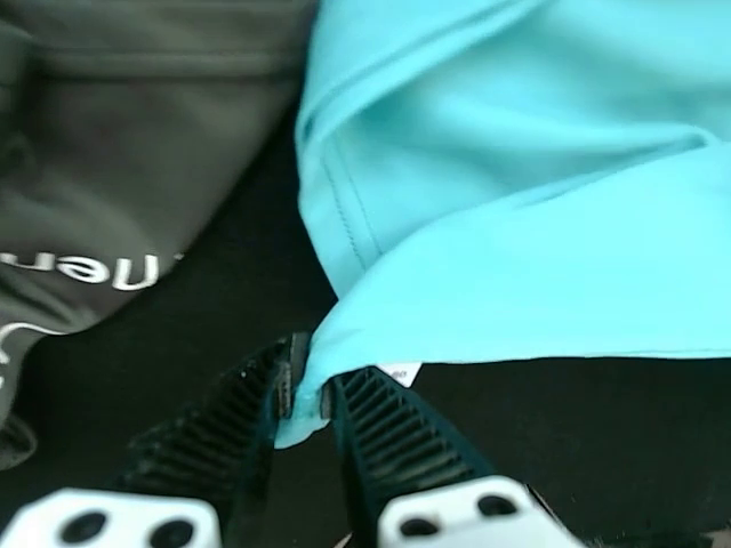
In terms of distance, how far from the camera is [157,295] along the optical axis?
0.159m

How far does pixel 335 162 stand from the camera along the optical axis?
134 millimetres

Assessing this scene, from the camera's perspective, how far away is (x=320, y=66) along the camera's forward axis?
0.115 metres

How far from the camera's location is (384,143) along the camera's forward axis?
134 mm

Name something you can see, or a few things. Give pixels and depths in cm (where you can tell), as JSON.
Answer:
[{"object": "teal shirt", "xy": [525, 207]}, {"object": "dark shirt", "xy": [126, 161], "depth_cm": 12.3}]

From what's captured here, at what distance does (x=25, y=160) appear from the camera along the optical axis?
4.60 inches

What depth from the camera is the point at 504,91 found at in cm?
13.0

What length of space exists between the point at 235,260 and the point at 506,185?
0.264 feet

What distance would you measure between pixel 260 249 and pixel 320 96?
0.055m

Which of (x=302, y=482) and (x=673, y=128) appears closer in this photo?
(x=673, y=128)

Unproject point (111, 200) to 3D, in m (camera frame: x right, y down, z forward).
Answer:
(-0.058, -0.016, 0.126)

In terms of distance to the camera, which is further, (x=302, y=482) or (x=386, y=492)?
(x=302, y=482)

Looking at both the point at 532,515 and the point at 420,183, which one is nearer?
the point at 532,515

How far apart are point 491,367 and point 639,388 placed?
0.056 metres

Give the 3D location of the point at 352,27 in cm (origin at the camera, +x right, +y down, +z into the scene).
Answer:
(0.0, -5.2, 11.3)

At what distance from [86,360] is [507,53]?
153mm

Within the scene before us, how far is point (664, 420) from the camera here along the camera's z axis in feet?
0.638

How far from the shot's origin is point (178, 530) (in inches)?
2.73
